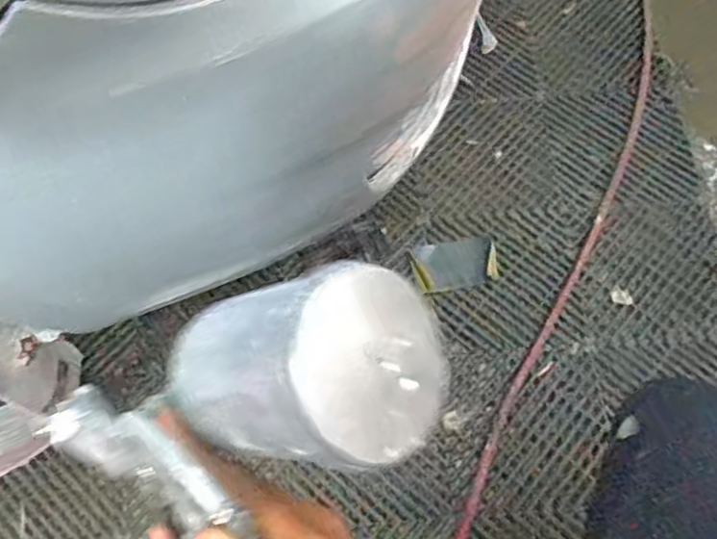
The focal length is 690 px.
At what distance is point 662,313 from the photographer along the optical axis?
3.027 ft

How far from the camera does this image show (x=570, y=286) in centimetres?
93.6

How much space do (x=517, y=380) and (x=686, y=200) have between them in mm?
364

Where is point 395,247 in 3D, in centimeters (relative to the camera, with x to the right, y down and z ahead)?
(5.2, -3.1, 97.0)

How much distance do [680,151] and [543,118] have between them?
206 millimetres

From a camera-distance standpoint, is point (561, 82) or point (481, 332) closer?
point (481, 332)

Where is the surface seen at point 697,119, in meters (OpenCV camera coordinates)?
(0.526, -0.232, 1.068)

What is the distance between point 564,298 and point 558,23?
0.479m

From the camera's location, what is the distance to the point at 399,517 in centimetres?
82.8

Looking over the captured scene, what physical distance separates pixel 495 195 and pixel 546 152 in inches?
4.27

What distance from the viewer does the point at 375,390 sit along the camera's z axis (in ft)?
0.864

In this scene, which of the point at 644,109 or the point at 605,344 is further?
the point at 644,109

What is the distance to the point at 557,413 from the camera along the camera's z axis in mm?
876

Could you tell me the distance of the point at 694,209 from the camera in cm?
97.0

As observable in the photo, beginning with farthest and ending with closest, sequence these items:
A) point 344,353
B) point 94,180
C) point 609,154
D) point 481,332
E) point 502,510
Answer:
point 609,154, point 481,332, point 502,510, point 94,180, point 344,353

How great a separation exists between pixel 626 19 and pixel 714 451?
2.222 ft

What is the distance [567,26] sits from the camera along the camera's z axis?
1.116 meters

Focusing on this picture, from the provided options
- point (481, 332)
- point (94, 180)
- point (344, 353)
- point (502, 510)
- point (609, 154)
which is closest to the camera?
point (344, 353)

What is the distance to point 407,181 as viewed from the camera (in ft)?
3.364

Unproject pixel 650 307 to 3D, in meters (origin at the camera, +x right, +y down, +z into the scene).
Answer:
(0.393, 0.051, 0.927)

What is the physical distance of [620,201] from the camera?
98.1 centimetres

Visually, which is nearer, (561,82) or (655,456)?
(655,456)

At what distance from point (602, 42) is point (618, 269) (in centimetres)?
38.6
